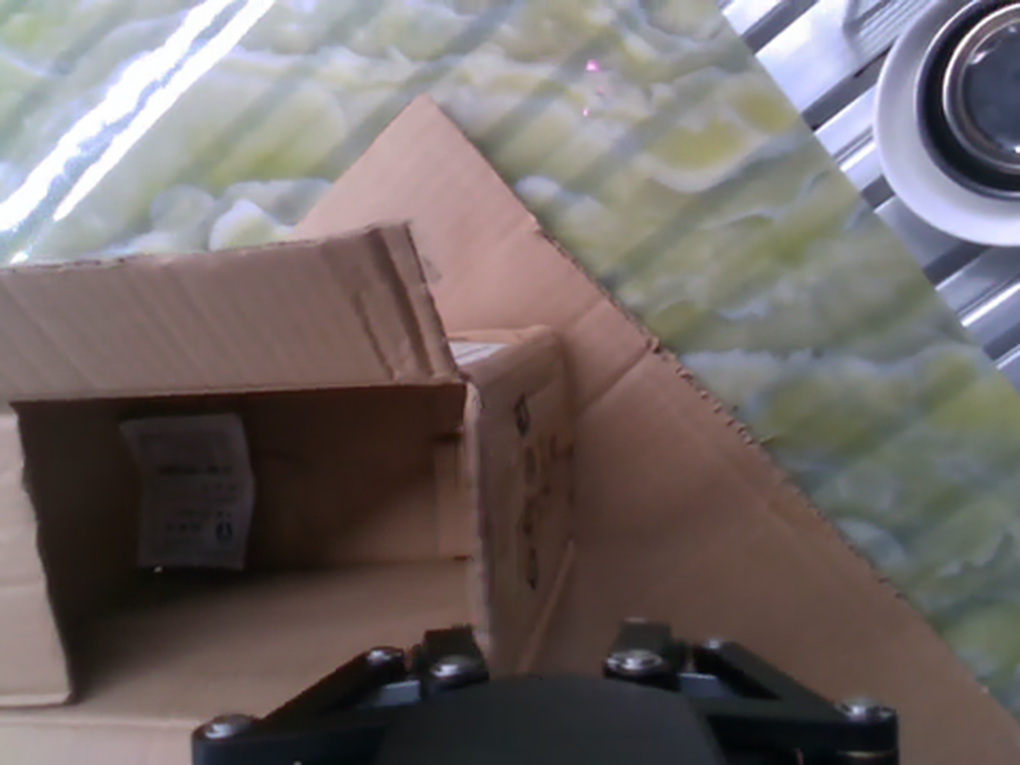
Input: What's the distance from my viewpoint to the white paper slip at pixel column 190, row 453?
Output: 43.5 centimetres
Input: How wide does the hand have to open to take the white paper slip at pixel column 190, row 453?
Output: 4.8 centimetres
